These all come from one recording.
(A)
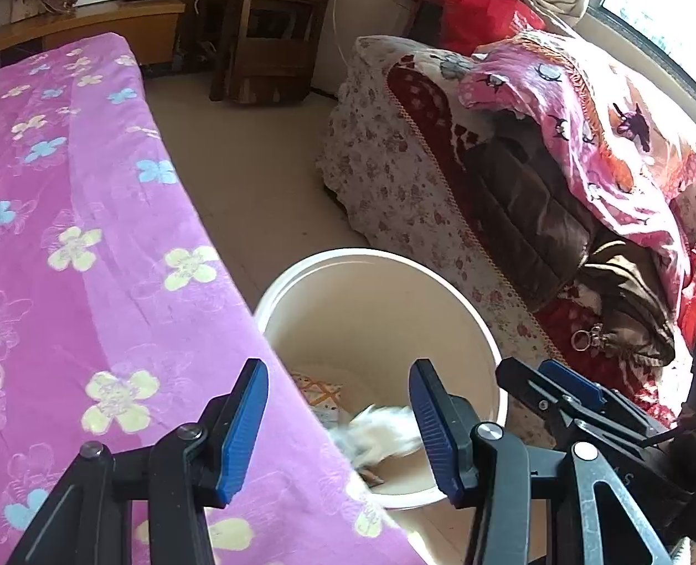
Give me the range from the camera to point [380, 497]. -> about 0.218 meters
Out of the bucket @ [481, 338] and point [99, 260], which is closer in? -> point [99, 260]
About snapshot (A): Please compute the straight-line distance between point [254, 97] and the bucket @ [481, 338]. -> about 1.228 meters
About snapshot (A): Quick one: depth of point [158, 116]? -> about 0.986 meters
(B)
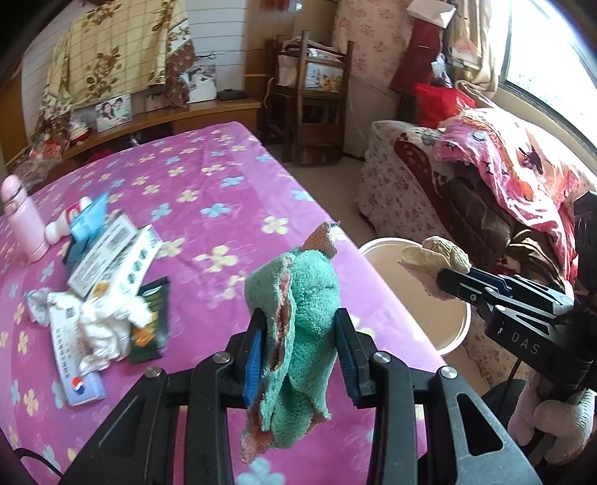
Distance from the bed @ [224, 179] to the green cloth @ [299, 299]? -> about 0.352 meters
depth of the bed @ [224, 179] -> about 0.391 meters
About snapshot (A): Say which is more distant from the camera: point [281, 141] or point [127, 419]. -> point [281, 141]
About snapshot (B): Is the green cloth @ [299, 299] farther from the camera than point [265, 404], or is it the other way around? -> the green cloth @ [299, 299]
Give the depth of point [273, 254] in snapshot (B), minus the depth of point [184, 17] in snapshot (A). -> -0.763 meters
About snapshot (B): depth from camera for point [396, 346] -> about 0.210 meters
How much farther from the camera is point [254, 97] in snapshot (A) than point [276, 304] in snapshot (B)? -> 1.051 meters
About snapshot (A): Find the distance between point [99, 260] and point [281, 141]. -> about 1.059 meters
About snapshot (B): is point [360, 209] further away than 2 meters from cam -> no
